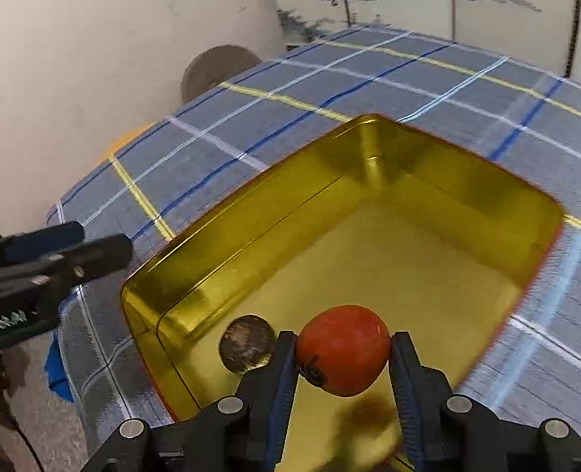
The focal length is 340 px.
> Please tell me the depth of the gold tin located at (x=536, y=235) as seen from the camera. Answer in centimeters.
Depth: 18.3 centimeters.
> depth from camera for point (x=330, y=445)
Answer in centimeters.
Somewhere near 14.9 centimeters.
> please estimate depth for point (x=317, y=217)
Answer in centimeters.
I'd say 25.5 centimeters.
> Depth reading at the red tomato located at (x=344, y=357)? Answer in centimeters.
It's about 9.9 centimeters away.
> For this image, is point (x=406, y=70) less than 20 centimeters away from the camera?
No
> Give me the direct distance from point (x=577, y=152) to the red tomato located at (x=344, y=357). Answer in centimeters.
It's about 33.1 centimeters.
